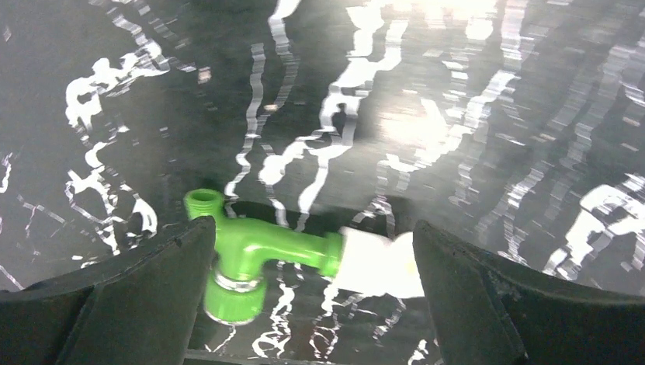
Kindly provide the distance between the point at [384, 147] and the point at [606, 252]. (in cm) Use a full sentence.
The point at [384, 147] and the point at [606, 252] are 19.6 centimeters apart.

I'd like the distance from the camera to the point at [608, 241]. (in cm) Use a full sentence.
The point at [608, 241] has a depth from the camera of 24.3 centimeters.

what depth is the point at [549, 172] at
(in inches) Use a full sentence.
The camera sees the point at [549, 172] at a depth of 8.3 inches.

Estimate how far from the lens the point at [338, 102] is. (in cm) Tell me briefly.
The depth of the point at [338, 102] is 18.2 centimeters.

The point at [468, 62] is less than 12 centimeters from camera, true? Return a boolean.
False

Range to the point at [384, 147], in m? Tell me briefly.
The point at [384, 147] is at a depth of 0.196 meters.

